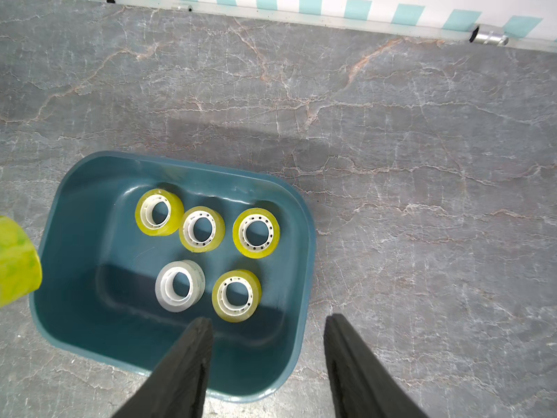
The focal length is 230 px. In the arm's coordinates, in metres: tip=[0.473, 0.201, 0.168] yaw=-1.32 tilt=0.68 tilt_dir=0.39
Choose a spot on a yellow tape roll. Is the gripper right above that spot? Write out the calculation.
Yellow tape roll: at (156, 196)
Spot straight below the gripper: (285, 290)
Error right in the image: about -0.140 m
Error up in the image: about 0.090 m
Image right, in the arm's axes = (cos(yaw), sin(yaw)) = (cos(-1.32), sin(-1.32)) = (0.248, -0.969)
Image up, in the arm's axes = (-sin(yaw), cos(yaw)) = (0.969, 0.248)
Move = error right * image right + error up * image up = -0.140 * (0.248, -0.969) + 0.090 * (0.969, 0.248) = (0.052, 0.158) m
New position = tip + move = (0.473, 0.201) + (0.052, 0.158) = (0.525, 0.359) m
Distance to move = sqrt(0.052^2 + 0.158^2) = 0.166 m
Lined up (within 0.02 m)? 0.166 >= 0.02, so no
